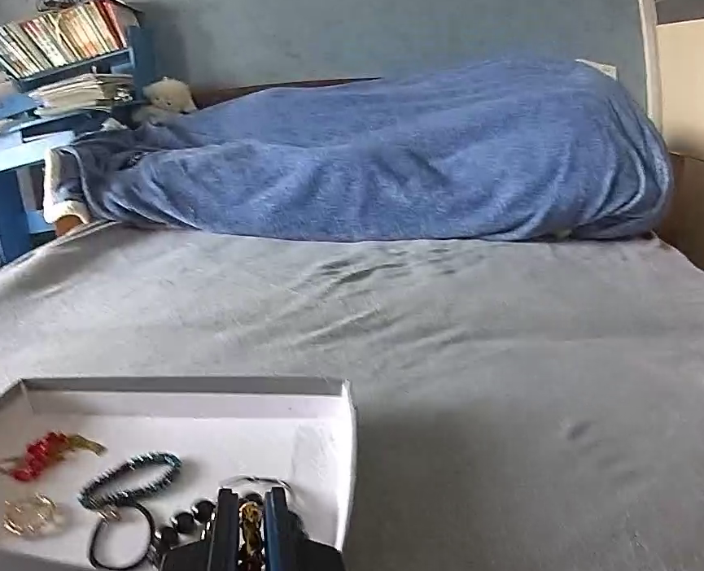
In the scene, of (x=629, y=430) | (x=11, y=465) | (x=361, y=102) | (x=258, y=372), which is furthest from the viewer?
(x=361, y=102)

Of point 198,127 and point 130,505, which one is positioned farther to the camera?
point 198,127

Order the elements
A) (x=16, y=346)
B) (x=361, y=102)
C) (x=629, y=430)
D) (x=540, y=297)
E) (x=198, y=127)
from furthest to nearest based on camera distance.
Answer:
(x=198, y=127)
(x=361, y=102)
(x=540, y=297)
(x=16, y=346)
(x=629, y=430)

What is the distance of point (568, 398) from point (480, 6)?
1673 millimetres

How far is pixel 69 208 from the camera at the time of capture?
1.010 metres

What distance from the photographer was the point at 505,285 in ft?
2.219

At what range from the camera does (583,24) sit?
5.240 ft

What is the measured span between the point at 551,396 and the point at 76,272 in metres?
0.771

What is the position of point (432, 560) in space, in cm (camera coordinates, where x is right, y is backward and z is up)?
(5.0, -24.4, -14.7)

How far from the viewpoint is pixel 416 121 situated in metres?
1.107

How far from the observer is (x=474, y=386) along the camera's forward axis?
42.4cm

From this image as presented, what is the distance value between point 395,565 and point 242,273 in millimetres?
556

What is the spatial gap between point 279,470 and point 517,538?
162mm

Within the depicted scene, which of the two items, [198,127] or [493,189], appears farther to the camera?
[198,127]

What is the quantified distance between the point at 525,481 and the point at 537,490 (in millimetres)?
11

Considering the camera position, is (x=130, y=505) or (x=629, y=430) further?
(x=629, y=430)

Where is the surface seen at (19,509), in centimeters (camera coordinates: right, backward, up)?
(-22.1, -25.6, -14.5)

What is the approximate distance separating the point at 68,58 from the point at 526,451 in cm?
188.3

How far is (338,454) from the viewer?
1.078 ft

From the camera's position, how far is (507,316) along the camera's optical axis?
57.8 centimetres

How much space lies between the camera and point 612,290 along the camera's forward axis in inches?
26.41

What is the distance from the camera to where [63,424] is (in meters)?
0.361

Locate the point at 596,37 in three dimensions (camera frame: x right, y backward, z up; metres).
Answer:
(0.982, -1.610, 0.990)
